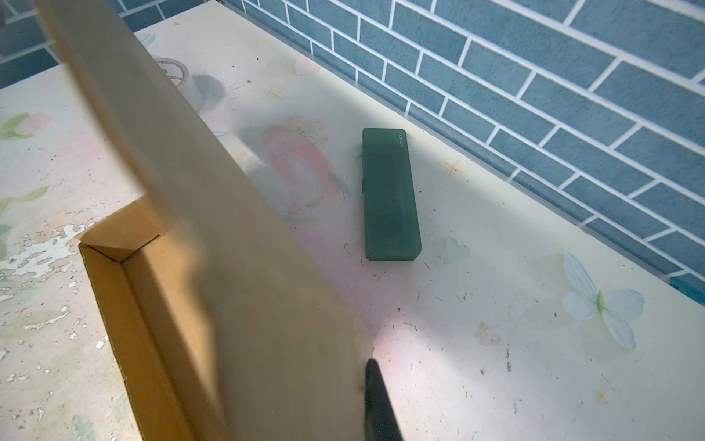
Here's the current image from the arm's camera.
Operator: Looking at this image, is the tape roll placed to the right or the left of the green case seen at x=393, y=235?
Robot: Left
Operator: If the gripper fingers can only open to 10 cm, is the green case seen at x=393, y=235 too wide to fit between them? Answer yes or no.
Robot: No
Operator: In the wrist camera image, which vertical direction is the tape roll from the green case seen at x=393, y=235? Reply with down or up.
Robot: Up
